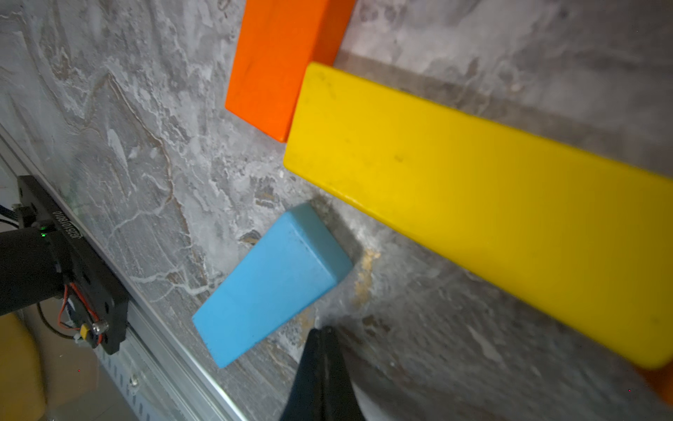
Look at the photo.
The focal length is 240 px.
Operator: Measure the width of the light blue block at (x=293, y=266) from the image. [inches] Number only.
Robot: 1.1
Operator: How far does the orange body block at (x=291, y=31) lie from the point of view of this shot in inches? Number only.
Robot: 2.6
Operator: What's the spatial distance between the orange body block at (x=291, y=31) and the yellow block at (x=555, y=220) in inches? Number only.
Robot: 2.9
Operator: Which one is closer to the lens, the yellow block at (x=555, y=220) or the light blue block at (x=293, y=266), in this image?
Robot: yellow block
